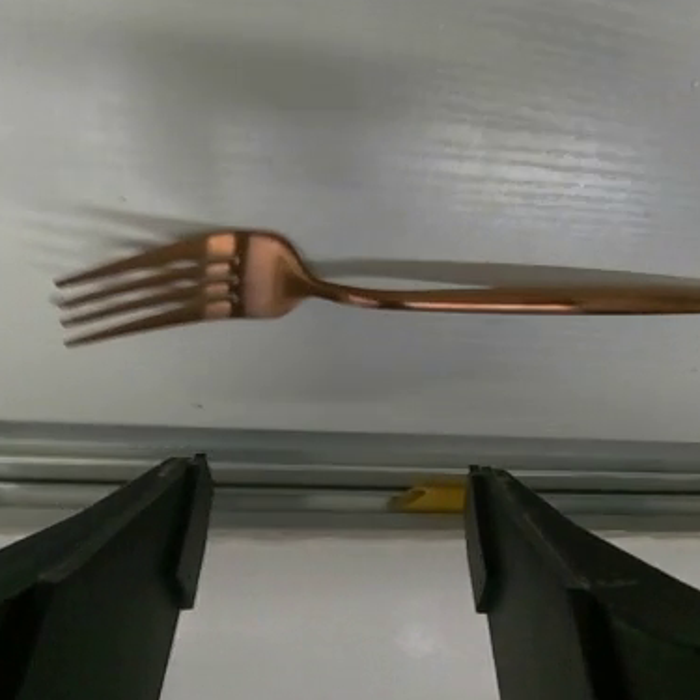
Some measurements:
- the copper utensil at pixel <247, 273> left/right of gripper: left
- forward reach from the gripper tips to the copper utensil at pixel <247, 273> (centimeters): 6.5
